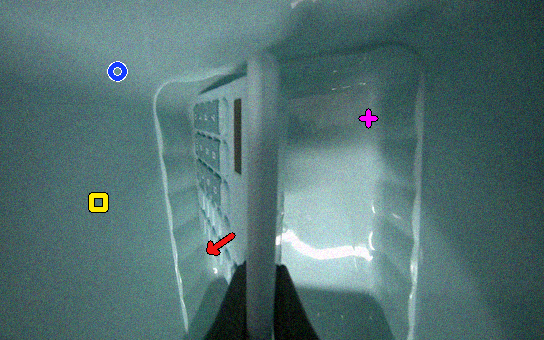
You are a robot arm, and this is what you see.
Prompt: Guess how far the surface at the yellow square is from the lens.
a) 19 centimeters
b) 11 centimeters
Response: b)

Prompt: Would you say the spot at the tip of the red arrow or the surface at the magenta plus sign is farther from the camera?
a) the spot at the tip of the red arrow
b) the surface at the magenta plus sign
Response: a)

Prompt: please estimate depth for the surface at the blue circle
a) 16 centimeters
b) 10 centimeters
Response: b)

